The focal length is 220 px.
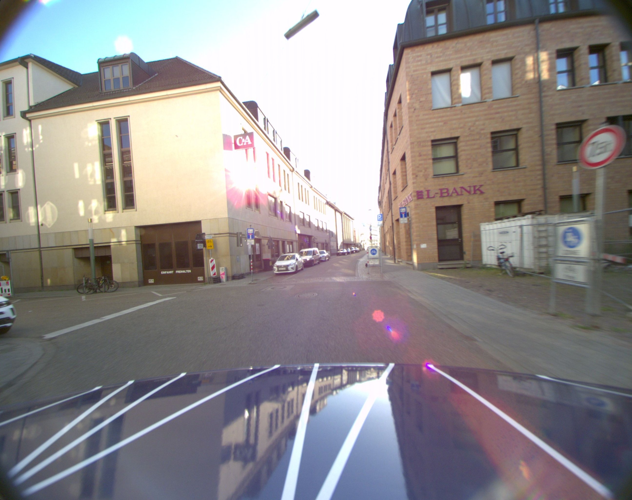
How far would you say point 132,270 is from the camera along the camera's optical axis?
48.9 ft

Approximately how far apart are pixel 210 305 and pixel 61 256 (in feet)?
53.6

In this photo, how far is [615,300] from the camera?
5.48m

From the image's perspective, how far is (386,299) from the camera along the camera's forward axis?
7.41 metres

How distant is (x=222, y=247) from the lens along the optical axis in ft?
46.0

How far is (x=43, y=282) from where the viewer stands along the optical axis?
1584 cm

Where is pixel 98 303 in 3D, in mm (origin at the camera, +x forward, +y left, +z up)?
(10017, 9868, -2306)

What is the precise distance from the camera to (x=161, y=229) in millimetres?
15091

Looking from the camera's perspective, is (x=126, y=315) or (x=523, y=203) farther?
(x=523, y=203)

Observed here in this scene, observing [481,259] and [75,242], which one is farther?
[75,242]

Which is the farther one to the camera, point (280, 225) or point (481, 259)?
point (280, 225)

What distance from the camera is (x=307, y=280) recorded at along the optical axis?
12489mm

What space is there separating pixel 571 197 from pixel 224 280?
19.6 metres

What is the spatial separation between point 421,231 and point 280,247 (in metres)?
14.3

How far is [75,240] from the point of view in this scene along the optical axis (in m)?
15.3

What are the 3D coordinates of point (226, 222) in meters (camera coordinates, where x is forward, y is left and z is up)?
(13.97, 5.72, 1.91)

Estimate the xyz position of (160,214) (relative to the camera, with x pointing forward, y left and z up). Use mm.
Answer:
(14500, 10267, 2485)

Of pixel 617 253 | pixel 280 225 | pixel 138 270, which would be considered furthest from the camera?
pixel 280 225

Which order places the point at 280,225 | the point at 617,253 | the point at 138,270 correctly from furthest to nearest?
the point at 280,225 > the point at 138,270 > the point at 617,253

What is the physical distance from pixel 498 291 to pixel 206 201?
50.1 ft

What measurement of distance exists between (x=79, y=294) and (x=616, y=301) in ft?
73.8

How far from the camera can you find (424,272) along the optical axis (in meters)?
12.5

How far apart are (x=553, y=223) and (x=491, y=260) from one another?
298cm
